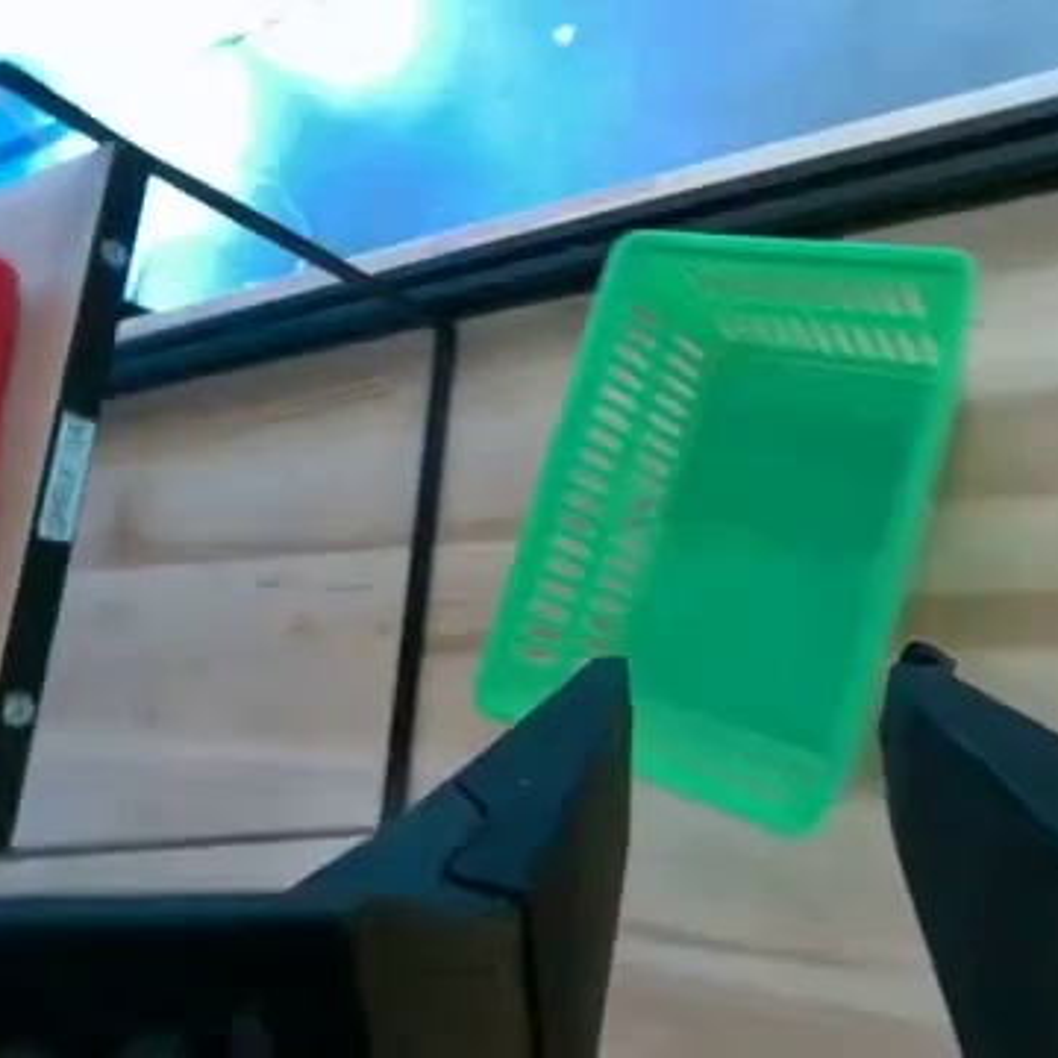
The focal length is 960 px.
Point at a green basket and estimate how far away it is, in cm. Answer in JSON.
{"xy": [742, 504], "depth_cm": 32.0}
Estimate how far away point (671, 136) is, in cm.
130.3
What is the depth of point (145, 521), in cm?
46.9
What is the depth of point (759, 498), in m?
0.318
